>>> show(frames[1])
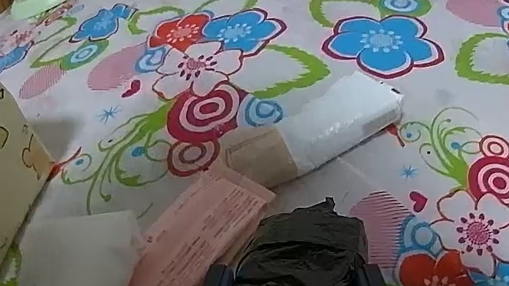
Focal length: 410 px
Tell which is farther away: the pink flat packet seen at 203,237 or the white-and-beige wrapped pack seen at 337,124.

The white-and-beige wrapped pack sits farther back.

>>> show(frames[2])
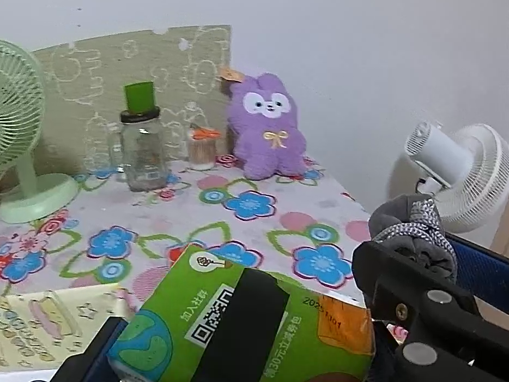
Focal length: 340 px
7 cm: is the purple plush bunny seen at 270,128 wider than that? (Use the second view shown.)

yes

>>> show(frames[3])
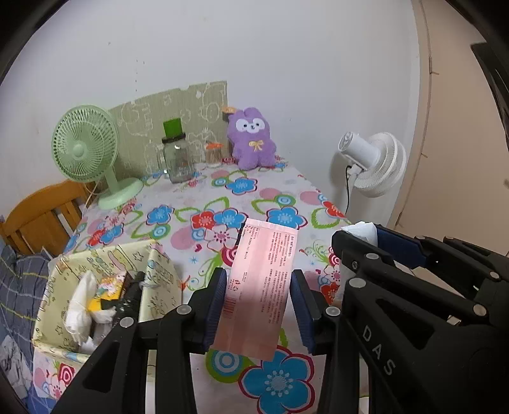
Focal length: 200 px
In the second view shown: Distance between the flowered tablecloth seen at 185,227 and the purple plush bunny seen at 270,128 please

Looks like 24.9 cm.

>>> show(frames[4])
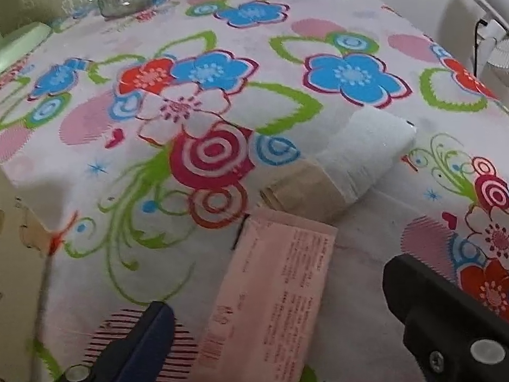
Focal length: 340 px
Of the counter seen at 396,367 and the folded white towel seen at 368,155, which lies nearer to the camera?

The counter is closest.

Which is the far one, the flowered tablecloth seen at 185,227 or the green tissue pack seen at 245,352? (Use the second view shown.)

The flowered tablecloth is further.

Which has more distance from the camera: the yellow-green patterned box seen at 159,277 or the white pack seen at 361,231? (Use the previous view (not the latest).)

That's the yellow-green patterned box.

